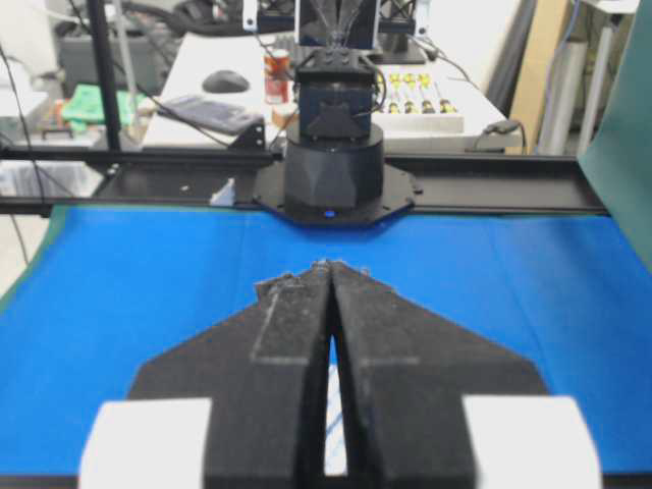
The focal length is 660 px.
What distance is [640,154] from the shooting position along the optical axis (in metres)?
0.694

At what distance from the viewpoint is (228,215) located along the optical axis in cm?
76.1

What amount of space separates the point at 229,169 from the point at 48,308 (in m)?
0.364

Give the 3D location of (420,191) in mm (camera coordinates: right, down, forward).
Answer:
(122, -79, 824)

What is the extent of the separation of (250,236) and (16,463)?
0.323 m

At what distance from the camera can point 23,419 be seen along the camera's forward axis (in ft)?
1.669

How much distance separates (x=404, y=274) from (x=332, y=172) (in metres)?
0.146

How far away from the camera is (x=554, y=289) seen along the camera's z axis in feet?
2.048

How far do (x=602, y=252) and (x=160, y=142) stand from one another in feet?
2.301

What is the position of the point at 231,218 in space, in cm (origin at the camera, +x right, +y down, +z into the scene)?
(-10.3, -4.1, 75.5)

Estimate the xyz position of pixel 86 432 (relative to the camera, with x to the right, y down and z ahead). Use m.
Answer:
(-0.177, 0.134, 0.496)

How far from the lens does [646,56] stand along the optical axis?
2.215 feet

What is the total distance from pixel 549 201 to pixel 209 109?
0.659m

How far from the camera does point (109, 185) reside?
0.878 m

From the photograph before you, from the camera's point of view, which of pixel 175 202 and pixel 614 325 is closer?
pixel 614 325

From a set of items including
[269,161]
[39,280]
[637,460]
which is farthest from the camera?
[269,161]

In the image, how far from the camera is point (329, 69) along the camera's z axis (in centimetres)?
67.3

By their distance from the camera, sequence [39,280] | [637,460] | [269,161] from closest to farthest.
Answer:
1. [637,460]
2. [39,280]
3. [269,161]

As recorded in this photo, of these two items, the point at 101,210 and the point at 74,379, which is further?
the point at 101,210

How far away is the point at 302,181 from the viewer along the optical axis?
2.416ft

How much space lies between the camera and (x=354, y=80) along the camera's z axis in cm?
68.1

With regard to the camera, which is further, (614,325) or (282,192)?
(282,192)

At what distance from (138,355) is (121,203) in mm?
296
